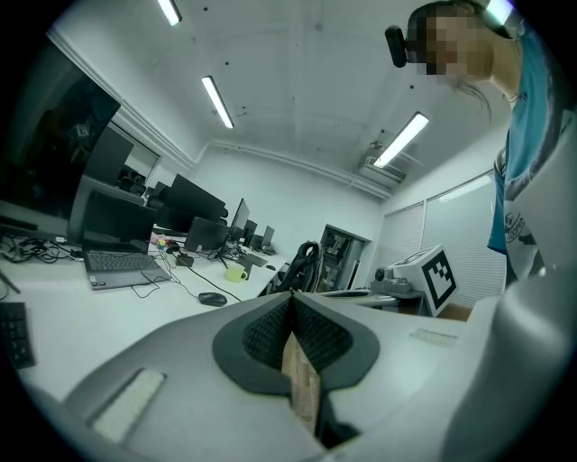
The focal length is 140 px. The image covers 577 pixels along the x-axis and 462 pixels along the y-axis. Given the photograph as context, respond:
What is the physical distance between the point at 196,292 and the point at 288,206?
2.642 m

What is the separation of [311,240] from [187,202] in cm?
241.6

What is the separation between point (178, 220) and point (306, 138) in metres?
2.917

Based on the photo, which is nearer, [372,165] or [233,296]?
[233,296]

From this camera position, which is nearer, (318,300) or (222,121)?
(318,300)

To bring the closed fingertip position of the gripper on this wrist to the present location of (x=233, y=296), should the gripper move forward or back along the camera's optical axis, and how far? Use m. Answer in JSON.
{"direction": "forward", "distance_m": 0.420}

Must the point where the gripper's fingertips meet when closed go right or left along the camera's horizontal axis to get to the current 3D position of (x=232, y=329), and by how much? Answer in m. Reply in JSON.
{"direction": "left", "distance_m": 0.036}

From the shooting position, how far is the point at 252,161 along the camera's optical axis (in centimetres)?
306.5

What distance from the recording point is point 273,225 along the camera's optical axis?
115.24 inches

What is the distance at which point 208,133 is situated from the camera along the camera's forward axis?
2857 millimetres

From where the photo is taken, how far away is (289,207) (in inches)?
116.34

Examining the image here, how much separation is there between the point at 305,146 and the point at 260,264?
287.0 cm

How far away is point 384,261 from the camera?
2206 mm

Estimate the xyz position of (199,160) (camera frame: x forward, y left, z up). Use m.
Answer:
(2.965, 2.382, 1.792)

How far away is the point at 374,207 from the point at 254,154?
3.184m

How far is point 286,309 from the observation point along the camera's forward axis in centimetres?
9.5

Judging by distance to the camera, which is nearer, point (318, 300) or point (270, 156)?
point (318, 300)

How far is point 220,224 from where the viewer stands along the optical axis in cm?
106.7

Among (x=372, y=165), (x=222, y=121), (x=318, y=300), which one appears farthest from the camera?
(x=222, y=121)

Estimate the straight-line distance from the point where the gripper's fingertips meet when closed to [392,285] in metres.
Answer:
0.124

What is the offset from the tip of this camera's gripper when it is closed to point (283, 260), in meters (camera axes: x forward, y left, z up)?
(2.171, 0.128, -0.493)

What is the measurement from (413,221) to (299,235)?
2.128 m

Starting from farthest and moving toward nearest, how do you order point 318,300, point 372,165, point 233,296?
point 372,165
point 233,296
point 318,300

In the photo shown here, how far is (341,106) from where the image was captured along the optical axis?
5.758 feet

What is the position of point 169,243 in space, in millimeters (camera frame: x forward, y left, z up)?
(621, 683, -84)

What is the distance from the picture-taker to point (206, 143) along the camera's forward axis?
297.4 cm

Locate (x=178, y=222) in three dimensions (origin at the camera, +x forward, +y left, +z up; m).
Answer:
(0.804, 0.797, 0.042)
